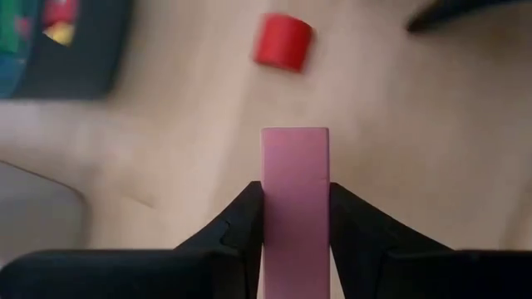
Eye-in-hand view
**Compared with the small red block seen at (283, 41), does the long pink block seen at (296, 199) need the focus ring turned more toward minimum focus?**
Yes

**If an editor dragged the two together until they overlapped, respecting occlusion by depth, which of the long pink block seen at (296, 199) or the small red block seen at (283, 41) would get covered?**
The small red block

